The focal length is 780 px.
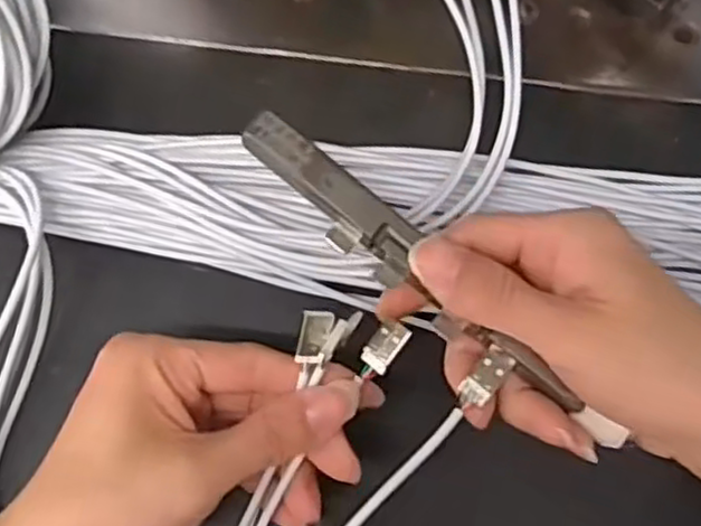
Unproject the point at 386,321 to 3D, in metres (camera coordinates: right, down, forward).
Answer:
(0.014, 0.024, 0.313)

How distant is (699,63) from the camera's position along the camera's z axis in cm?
41.0

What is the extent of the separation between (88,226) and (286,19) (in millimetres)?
155

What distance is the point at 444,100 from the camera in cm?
40.7

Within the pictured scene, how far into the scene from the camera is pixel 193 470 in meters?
0.280

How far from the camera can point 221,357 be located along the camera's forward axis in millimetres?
306

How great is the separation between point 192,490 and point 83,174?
16.7cm

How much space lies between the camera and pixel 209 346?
30.6 centimetres

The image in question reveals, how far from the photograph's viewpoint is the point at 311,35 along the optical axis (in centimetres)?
42.7

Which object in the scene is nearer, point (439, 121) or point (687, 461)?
point (687, 461)

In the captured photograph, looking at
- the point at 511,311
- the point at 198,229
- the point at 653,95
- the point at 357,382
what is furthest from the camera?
the point at 653,95

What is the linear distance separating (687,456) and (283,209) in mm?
202

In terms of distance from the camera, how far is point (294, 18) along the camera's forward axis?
0.426 m

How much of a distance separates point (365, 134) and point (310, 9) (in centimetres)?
7.8

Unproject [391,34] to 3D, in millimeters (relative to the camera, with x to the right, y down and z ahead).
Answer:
(23, -126, 431)

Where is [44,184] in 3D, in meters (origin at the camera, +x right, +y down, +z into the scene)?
(-0.141, -0.036, 0.368)

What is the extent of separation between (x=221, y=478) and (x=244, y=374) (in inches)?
1.62

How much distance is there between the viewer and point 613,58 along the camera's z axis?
0.408 meters

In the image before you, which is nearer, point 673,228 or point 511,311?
point 511,311

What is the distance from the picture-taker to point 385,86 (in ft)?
1.328

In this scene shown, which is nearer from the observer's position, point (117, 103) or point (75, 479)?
point (75, 479)

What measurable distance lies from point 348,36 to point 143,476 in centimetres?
26.1

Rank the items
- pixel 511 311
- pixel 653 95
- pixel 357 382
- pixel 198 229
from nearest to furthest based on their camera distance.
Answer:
pixel 511 311
pixel 357 382
pixel 198 229
pixel 653 95
